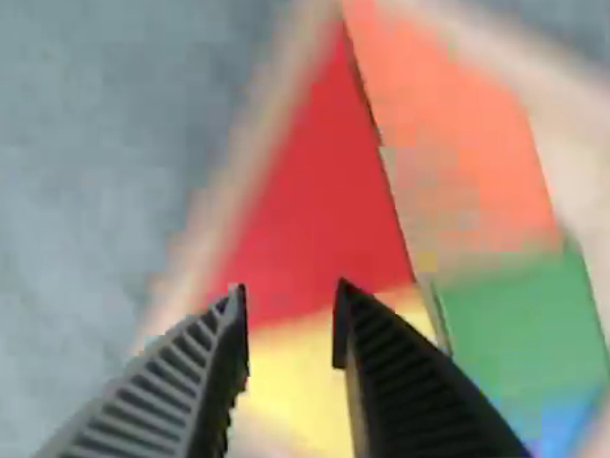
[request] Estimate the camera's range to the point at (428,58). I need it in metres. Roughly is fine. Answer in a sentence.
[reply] The point at (428,58) sits 0.16m from the camera.
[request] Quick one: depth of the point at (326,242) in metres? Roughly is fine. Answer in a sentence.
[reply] The camera sees the point at (326,242) at a depth of 0.16m.
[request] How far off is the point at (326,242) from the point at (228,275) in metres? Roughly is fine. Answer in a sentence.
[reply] Measured in 3D, the distance from the point at (228,275) to the point at (326,242) is 0.03m.
